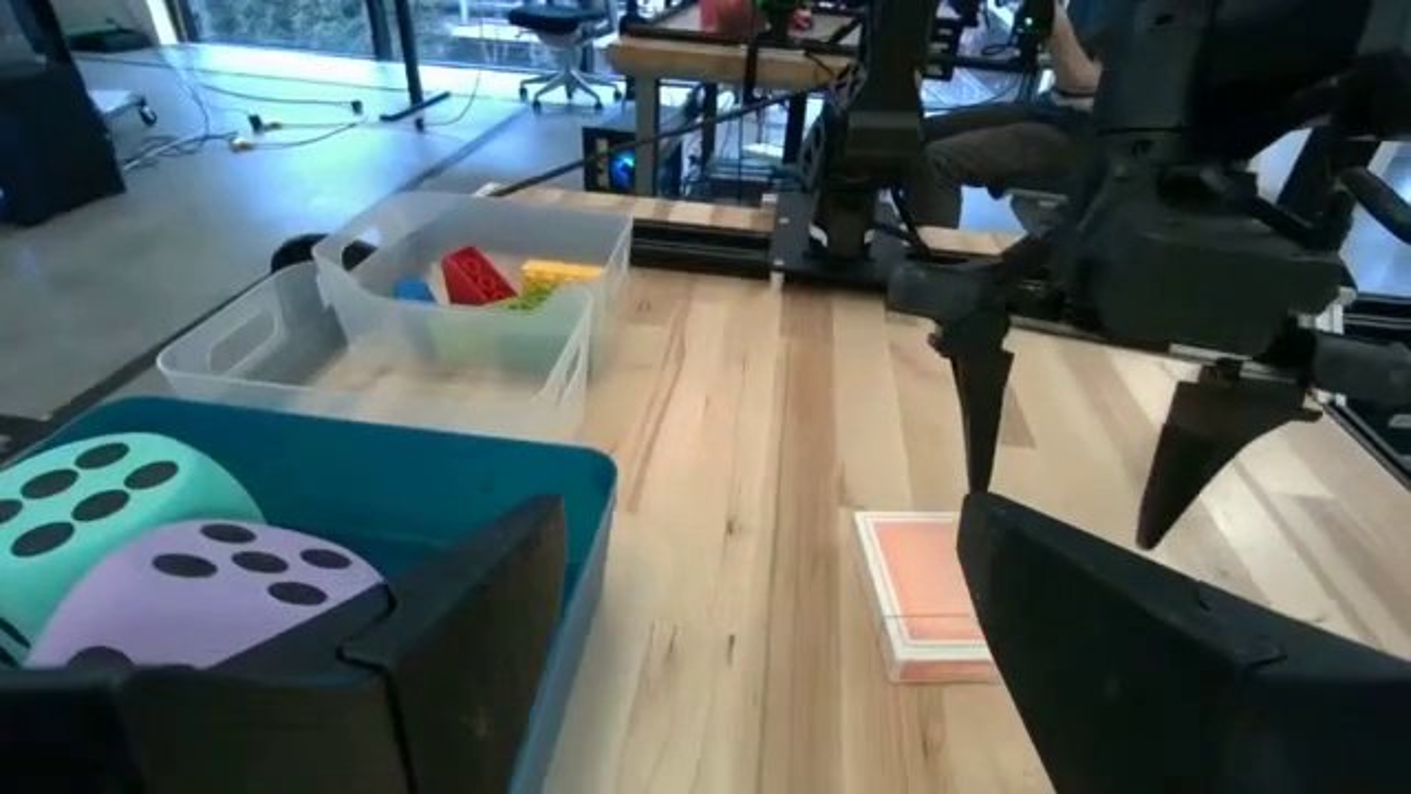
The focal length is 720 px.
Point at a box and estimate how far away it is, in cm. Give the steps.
Pixel: (913, 581)
Edge pixels: (901, 513), (944, 682)
Size in pixels = sqrt((944 - 901)^2 + (682 - 513)^2) = 174 px
Real size: about 8.8 cm
Distance = focal length * real size / size in pixels = 720 * 8.8 / 174 = 36.4 cm
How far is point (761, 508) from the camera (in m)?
0.404
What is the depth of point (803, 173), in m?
0.625
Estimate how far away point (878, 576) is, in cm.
34.0
